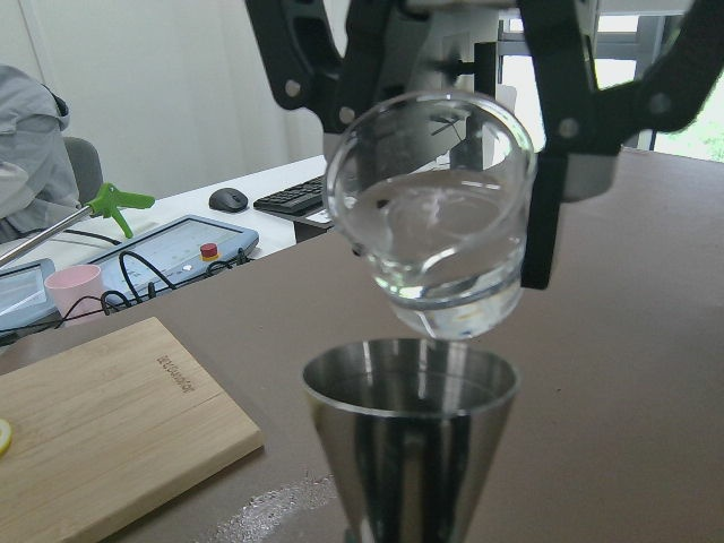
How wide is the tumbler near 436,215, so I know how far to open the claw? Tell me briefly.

Around 5.7 cm, I'd say.

